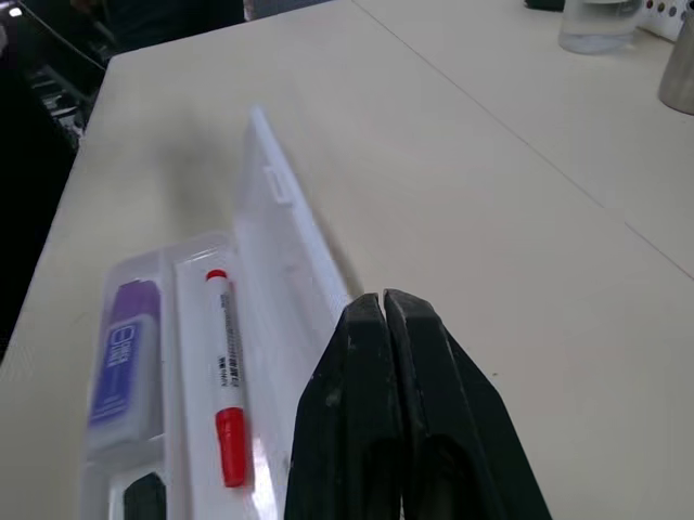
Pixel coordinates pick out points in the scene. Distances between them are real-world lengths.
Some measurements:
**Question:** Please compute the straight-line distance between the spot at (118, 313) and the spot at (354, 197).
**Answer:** 0.174 m

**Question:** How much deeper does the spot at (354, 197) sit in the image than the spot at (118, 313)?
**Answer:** 0.072 m

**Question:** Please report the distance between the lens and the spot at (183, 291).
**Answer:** 0.266 m

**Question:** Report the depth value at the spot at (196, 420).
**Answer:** 0.207 m

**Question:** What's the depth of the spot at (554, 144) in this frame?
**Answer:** 0.336 m

